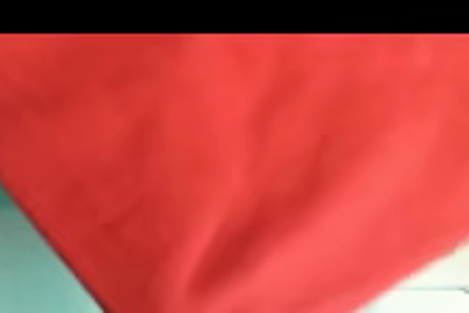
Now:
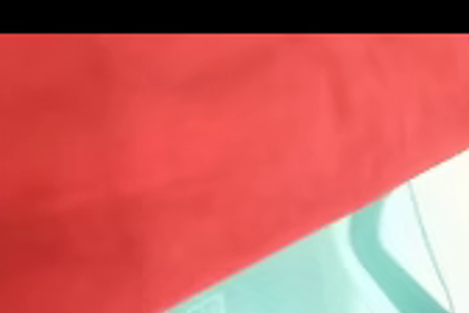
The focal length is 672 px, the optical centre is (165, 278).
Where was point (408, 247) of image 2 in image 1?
out of view
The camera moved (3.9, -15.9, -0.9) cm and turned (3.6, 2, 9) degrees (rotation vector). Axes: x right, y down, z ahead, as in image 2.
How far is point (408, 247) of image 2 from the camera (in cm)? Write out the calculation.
Same point in image 1: out of view, so can't triangulate
Depth: about 42.3 cm
